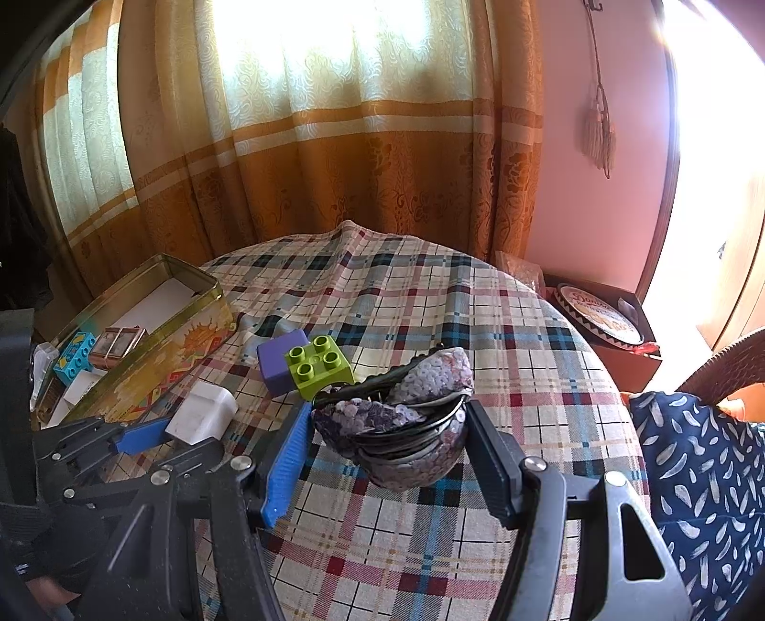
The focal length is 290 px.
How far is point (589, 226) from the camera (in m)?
0.599
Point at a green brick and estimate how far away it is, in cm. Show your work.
Pixel: (317, 365)
Edge pixels: (292, 377), (344, 356)
Size in pixels = √((344 − 292)² + (377 − 356)²) = 56 px
Actual size ≈ 3.1 cm
Depth = focal length × actual size ÷ size in pixels = 290 × 3.1 ÷ 56 = 16.1 cm
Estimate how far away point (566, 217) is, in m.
0.601
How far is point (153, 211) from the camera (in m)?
0.522
